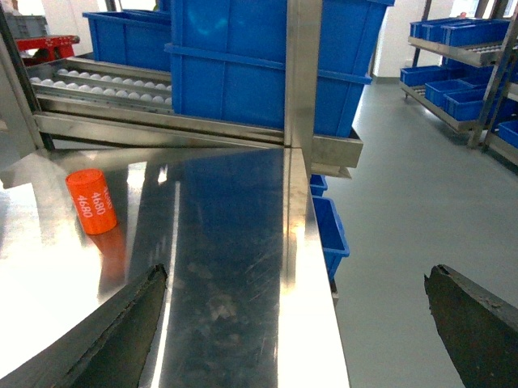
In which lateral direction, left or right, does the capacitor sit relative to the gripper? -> left
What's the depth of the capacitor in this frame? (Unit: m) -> 0.435 m
